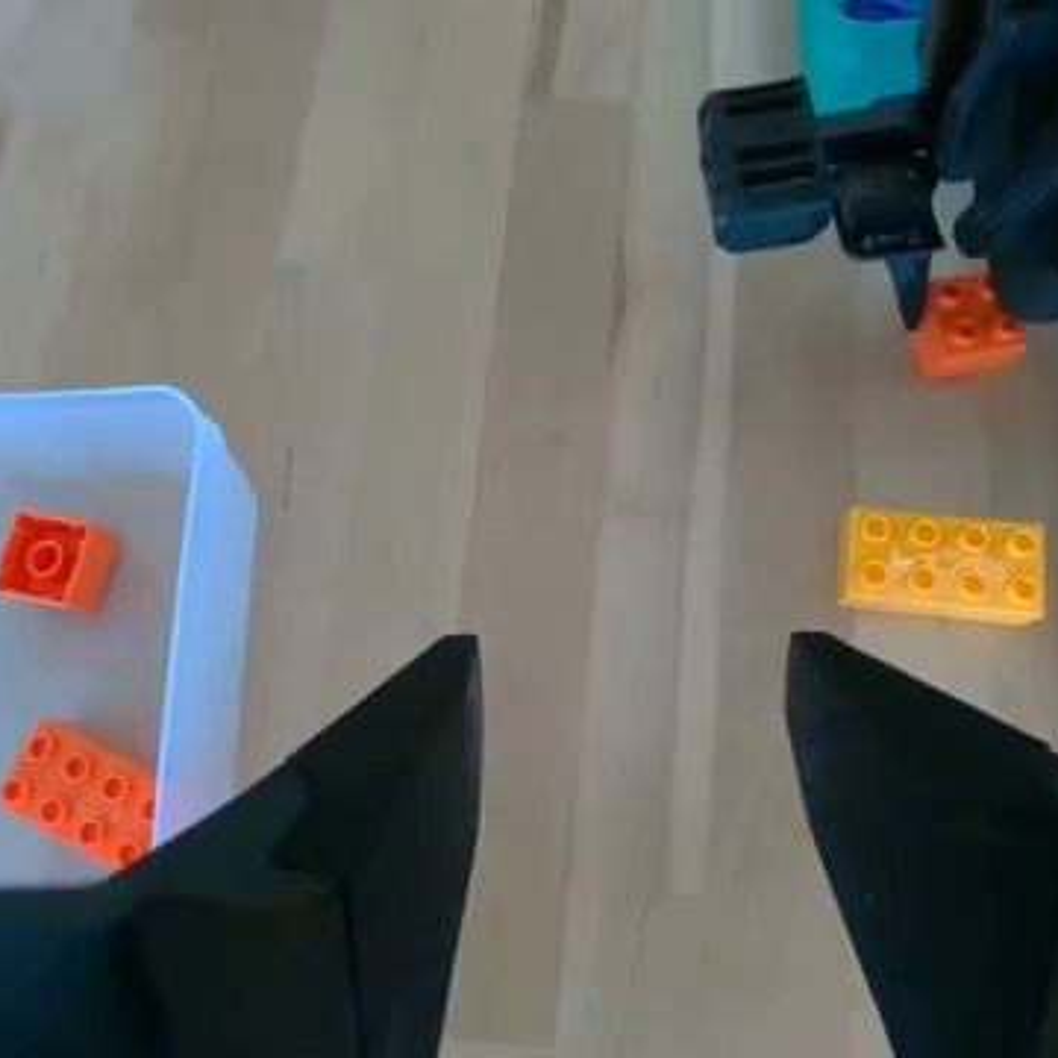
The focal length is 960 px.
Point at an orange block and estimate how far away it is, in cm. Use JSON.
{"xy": [80, 792], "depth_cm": 33.1}
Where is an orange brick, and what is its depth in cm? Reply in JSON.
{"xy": [971, 339], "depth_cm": 34.4}
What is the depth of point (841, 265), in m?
0.379
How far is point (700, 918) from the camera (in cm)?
31.9
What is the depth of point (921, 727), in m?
0.081
